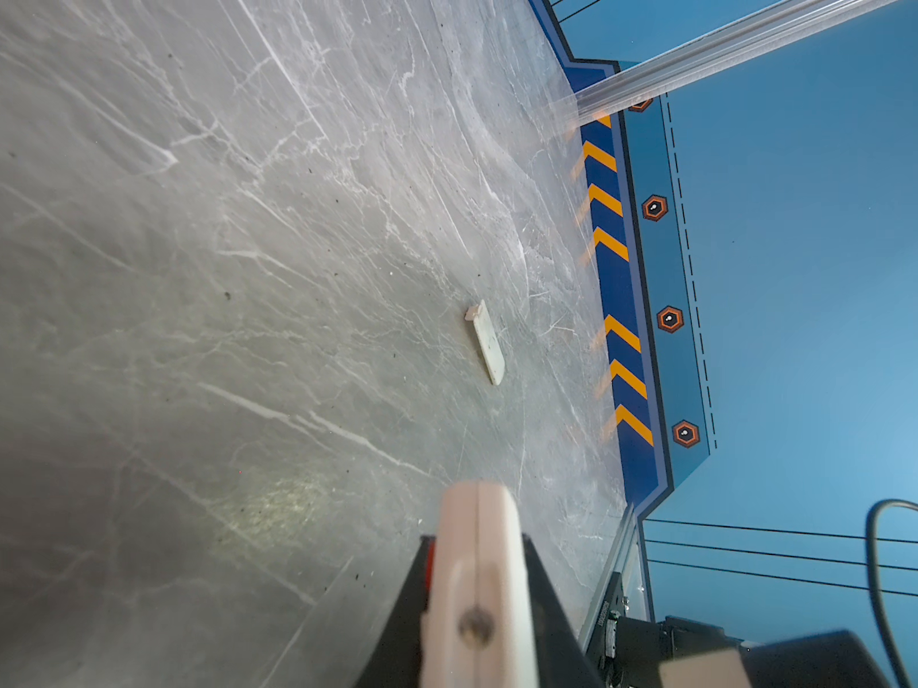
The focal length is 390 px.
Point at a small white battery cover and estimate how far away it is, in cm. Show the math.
Location: (487, 348)
Edges: (473, 305), (501, 381)
Span in pixels = √((501 − 473)² + (381 − 305)²) = 81 px
Actual span ≈ 6.2 cm
Distance = focal length × actual span / span in pixels = 390 × 6.2 / 81 = 29.9 cm
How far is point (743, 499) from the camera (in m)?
0.662
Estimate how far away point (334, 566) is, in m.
0.154
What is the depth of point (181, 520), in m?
0.112
